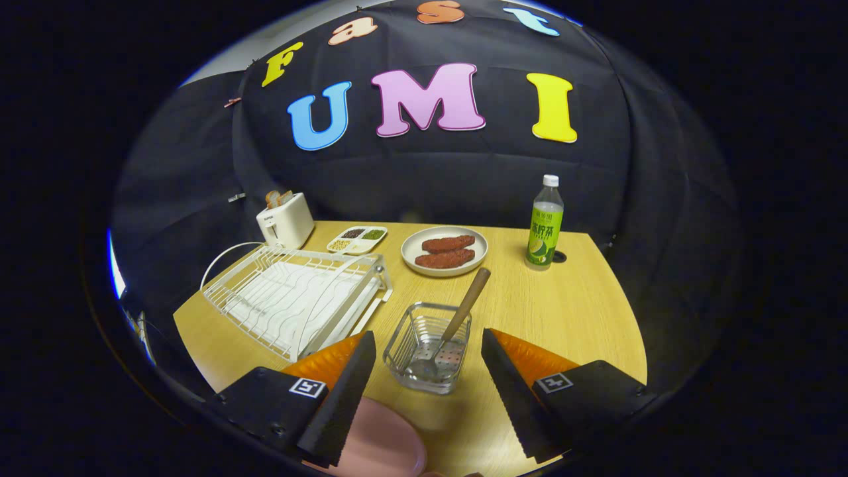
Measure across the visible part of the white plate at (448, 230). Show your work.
Actual size ≈ 19.9 cm
Opposite edges: (401, 251), (487, 251)
Apparent size = 487 - 401 = 86 px
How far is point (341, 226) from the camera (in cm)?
73.2
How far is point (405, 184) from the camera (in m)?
0.698
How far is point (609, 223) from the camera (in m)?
0.611
